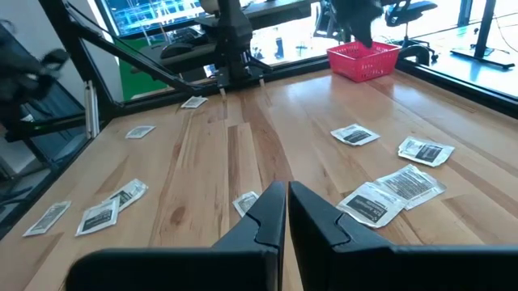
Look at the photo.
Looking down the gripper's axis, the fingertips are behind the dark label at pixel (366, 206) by 14 centimeters.
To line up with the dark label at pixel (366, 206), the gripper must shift right.
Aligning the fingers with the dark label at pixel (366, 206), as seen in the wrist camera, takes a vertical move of 10 centimeters down.
